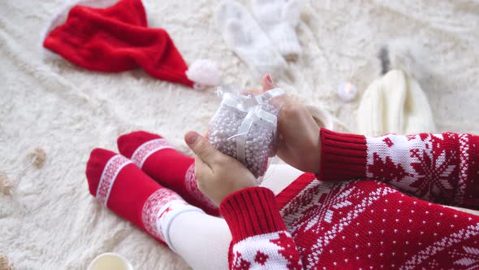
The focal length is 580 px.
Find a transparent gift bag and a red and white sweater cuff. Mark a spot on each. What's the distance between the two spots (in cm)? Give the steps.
Transparent gift bag: at (247, 127), depth ≈ 79.3 cm
Red and white sweater cuff: at (252, 213), depth ≈ 78.0 cm
Gap across the image ≈ 11.5 cm
Depth gap = 79.3 - 78.0 = 1.3 cm
Total distance = √(gap across the image² + depth gap²) = √(11.5² + 1.3²) = 11.6 cm
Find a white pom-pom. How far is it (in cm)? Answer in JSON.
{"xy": [204, 74], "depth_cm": 122.0}
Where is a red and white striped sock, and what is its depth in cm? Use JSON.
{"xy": [134, 193], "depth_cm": 103.4}
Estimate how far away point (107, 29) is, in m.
1.272
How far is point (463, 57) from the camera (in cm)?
128.5
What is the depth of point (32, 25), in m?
1.275
